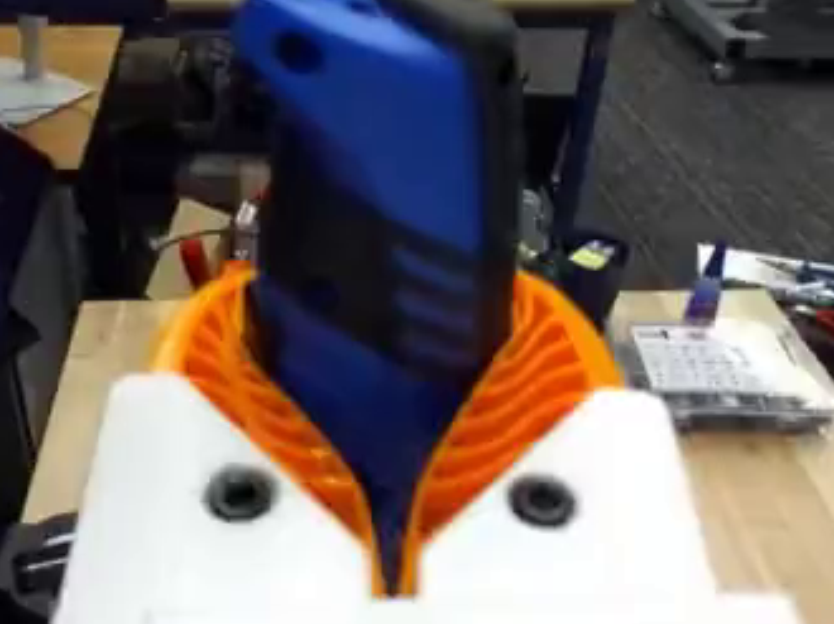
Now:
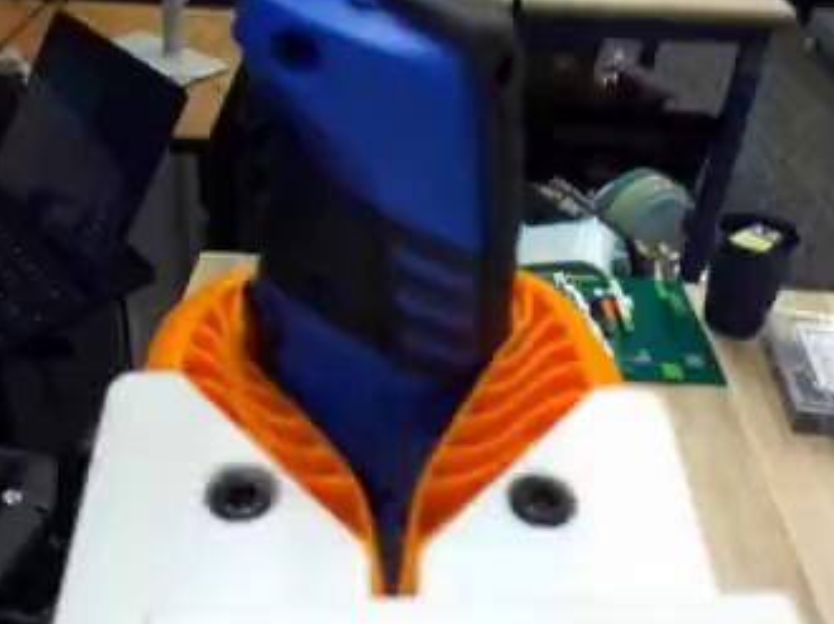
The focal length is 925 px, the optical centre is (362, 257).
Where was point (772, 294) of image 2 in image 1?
[609, 302]
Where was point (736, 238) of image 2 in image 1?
[575, 257]
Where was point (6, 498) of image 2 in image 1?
out of view
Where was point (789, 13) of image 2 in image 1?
out of view
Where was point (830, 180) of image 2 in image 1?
[681, 142]
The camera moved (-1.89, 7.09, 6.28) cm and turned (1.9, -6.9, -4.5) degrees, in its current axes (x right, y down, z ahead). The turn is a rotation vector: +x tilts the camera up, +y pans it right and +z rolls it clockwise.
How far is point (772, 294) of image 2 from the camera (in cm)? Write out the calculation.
Match in image 1: (609, 302)
Lens distortion: small
Corrected for the turn = (609, 302) rotated by (-1.9, 6.9, 4.5) degrees = (728, 360)
Parallax in y = 360 − 294 = 66 px
Pixels from centre = 360 − 257 = 103 px
Depth = (focal length × move down − pixels from centre × move ahead) ÷ parallax = (925 × 7.09 − 103 × 6.28) ÷ 66 = (6558.25 − 646.84) ÷ 66 = 5911.41 ÷ 66 = 89.6 cm
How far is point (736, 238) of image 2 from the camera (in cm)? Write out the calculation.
Match in image 1: (575, 257)
Lens distortion: small
Corrected for the turn = (575, 257) rotated by (-1.9, 6.9, 4.5) degrees = (694, 310)
Parallax in y = 310 − 238 = 72 px
Pixels from centre = 310 − 257 = 53 px
Depth = (focal length × move down − pixels from centre × move ahead) ÷ parallax = (925 × 7.09 − 53 × 6.28) ÷ 72 = (6558.25 − 332.84) ÷ 72 = 6225.41 ÷ 72 = 86.5 cm
